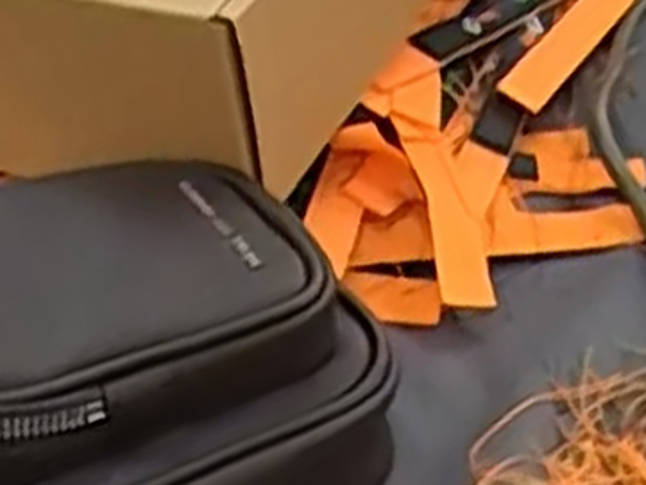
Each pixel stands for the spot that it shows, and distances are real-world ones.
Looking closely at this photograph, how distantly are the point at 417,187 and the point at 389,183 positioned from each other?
0.01 m

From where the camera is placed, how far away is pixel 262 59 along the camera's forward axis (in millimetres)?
429

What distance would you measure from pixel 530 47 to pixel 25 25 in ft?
0.81

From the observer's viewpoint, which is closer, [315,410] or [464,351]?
[315,410]

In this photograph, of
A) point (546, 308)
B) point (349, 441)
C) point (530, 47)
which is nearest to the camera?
point (349, 441)

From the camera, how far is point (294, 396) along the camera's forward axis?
1.275 feet

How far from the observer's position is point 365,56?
48.5 cm

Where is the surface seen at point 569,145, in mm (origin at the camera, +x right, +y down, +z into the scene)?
(103, -40, 559)

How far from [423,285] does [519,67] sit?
135 millimetres

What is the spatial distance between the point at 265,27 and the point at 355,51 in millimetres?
60

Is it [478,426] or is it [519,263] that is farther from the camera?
[519,263]

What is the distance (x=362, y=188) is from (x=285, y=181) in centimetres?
5.4

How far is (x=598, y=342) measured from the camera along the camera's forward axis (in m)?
0.46

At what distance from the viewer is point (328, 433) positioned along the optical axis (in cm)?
38.0

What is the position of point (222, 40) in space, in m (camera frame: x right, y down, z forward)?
(-0.031, -0.063, 0.410)

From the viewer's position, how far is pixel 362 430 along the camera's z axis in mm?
388

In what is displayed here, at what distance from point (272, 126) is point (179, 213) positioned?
5.7 cm

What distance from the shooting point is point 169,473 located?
1.172 feet

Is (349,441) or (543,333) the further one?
(543,333)

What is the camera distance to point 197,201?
40.9 centimetres

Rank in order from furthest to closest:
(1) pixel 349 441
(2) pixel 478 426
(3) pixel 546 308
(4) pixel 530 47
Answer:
(4) pixel 530 47, (3) pixel 546 308, (2) pixel 478 426, (1) pixel 349 441

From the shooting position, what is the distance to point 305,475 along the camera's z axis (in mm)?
378

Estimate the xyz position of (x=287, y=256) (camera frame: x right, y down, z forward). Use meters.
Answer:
(-0.011, 0.004, 0.389)
